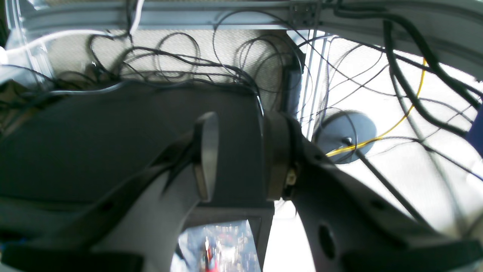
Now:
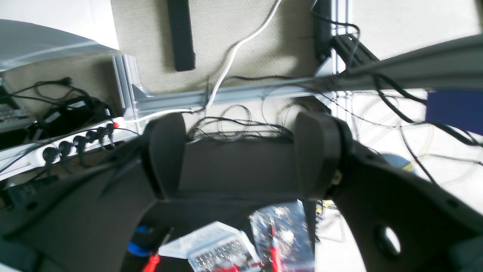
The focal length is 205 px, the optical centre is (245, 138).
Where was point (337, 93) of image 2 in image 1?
[315, 32]
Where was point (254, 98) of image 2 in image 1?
[204, 25]
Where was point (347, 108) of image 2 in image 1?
[324, 54]
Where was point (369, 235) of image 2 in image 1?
on the gripper
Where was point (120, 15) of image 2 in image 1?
out of view
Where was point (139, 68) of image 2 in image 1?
out of view
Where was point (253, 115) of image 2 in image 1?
[201, 50]
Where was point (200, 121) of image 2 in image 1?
[127, 52]
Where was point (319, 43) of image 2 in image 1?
out of view
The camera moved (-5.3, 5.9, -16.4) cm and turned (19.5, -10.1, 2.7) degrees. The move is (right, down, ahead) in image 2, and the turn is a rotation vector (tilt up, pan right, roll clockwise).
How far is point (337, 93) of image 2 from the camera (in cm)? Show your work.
Match in image 1: (315, 32)
Lens distortion: small
With the camera's turn undone = (315, 32) rotated by (-19.5, 10.1, -2.7) degrees = (344, 102)
Parallax in y = 102 − 93 = 9 px, too small to triangulate
Depth by eye ≈ 76.5 cm
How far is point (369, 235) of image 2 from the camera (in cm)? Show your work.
Match in image 1: it moves with the camera, so can't triangulate
Depth by eye ≈ 7.0 cm
